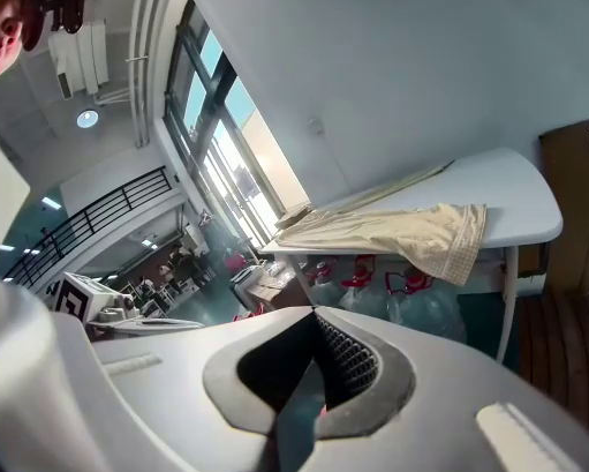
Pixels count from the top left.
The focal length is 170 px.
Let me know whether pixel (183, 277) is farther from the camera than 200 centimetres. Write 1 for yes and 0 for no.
1
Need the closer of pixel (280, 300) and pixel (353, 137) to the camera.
pixel (353, 137)
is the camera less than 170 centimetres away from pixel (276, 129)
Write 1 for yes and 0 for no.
1
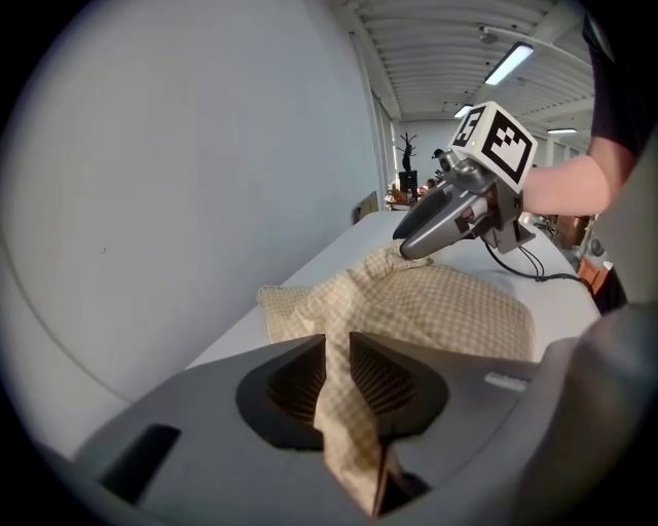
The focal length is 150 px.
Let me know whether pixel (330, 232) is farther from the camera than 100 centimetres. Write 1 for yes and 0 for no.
0
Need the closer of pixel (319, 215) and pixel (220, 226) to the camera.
pixel (220, 226)
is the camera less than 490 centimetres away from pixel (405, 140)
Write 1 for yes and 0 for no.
1
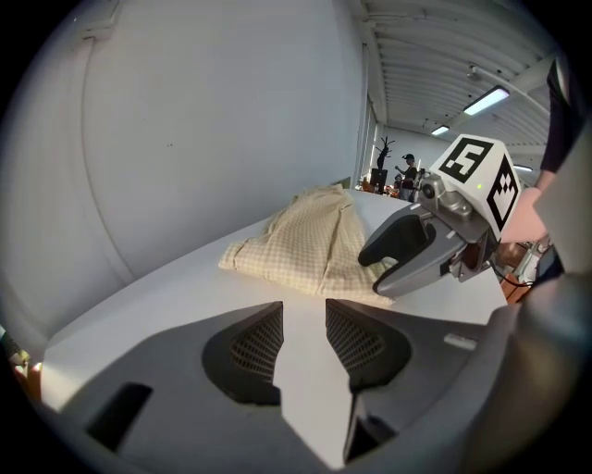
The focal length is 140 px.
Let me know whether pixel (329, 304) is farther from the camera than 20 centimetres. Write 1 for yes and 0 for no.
0
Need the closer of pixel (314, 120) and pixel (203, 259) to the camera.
pixel (203, 259)
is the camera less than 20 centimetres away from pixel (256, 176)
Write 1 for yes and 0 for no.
0
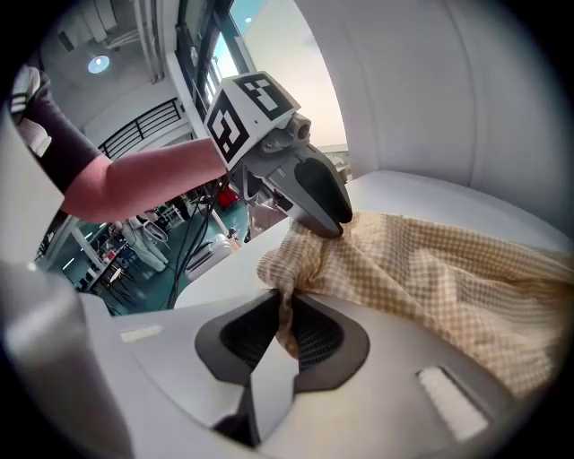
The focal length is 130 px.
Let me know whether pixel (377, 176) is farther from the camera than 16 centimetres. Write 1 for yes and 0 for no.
1
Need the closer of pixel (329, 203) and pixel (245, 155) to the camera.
pixel (245, 155)
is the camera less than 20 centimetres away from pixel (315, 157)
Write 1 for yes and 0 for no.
1
